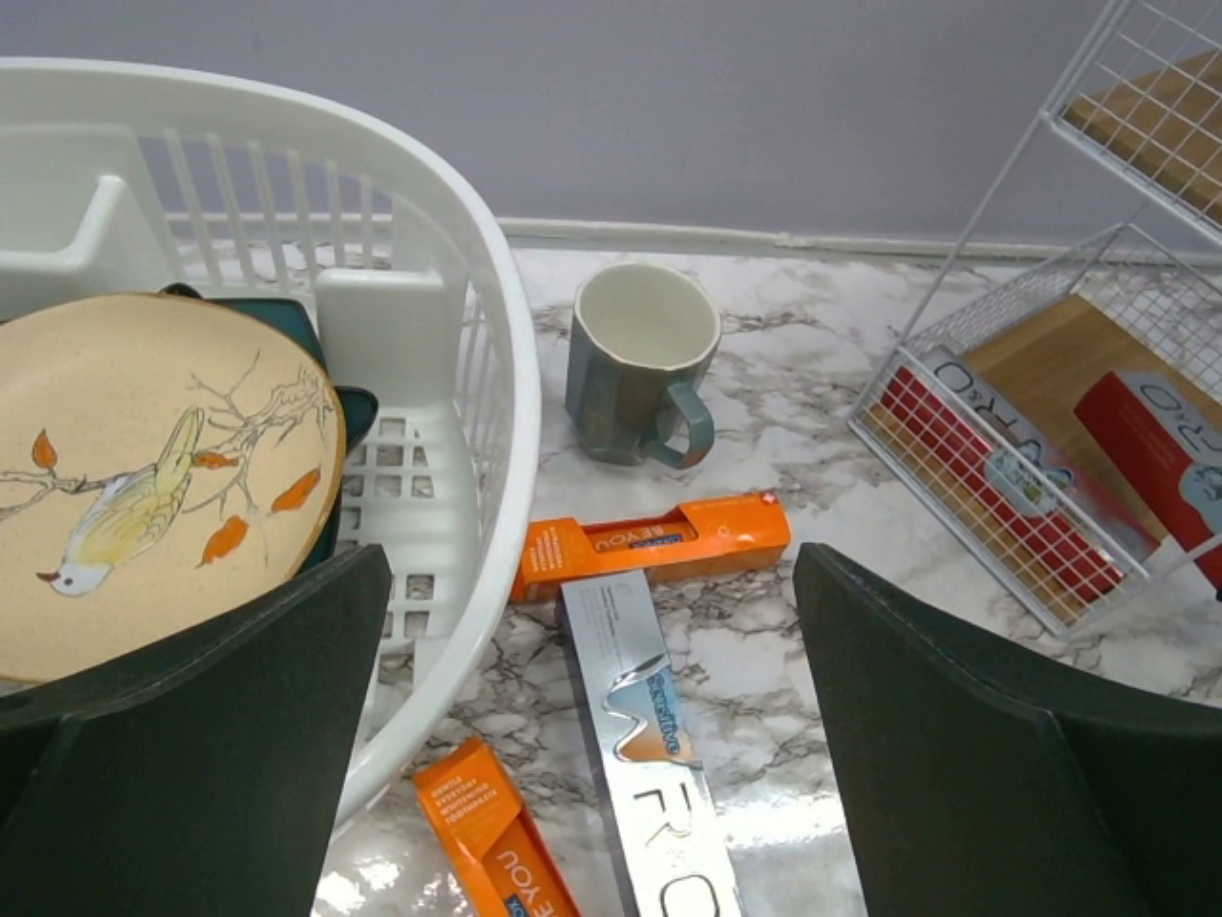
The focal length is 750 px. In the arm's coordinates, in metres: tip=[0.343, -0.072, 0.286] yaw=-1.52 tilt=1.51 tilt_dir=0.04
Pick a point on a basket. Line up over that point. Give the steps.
Basket: pixel (149, 176)
Going straight down, the gripper lands at: (520, 814)
Offset right in the picture ≈ -0.238 m
Offset up in the picture ≈ 0.310 m
Picture right, in the arm's axes = (cos(yaw), sin(yaw)) = (cos(-1.52), sin(-1.52)) = (0.051, -0.999)
Picture up, in the arm's axes = (-sin(yaw), cos(yaw)) = (0.999, 0.051)
Move = offset right × picture right + offset up × picture up = -0.238 × (0.051, -0.999) + 0.310 × (0.999, 0.051) = (0.298, 0.254) m
Goal = tip + move = (0.343, -0.072) + (0.298, 0.254) = (0.641, 0.182) m
Length of the move = √(0.298² + 0.254²) = 0.392 m
Already lined up (within 0.02 m)? 0.392 ≥ 0.02, so no
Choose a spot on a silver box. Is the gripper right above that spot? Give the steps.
Silver box: pixel (676, 874)
Going straight down, the gripper lands at: (520, 814)
Offset right in the picture ≈ 0.070 m
Offset up in the picture ≈ -0.024 m
Picture right, in the arm's axes = (cos(yaw), sin(yaw)) = (cos(-1.52), sin(-1.52)) = (0.051, -0.999)
Picture up, in the arm's axes = (-sin(yaw), cos(yaw)) = (0.999, 0.051)
Move = offset right × picture right + offset up × picture up = 0.070 × (0.051, -0.999) + (-0.024) × (0.999, 0.051) = (-0.020, -0.071) m
Goal = tip + move = (0.343, -0.072) + (-0.020, -0.071) = (0.323, -0.143) m
Length of the move = √((-0.020)² + (-0.071)²) = 0.074 m
Lined up (within 0.02 m)? 0.074 ≥ 0.02, so no
